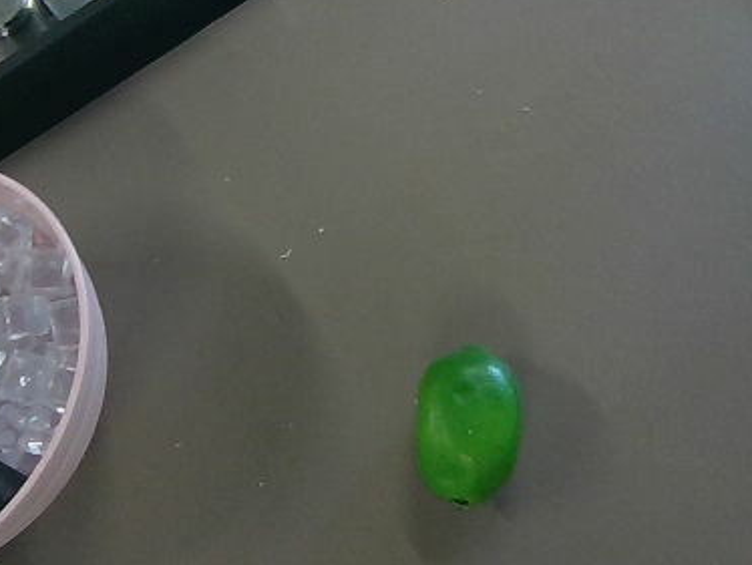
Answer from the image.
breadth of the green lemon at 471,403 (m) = 0.046
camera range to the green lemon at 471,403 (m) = 0.419
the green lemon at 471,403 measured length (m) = 0.070
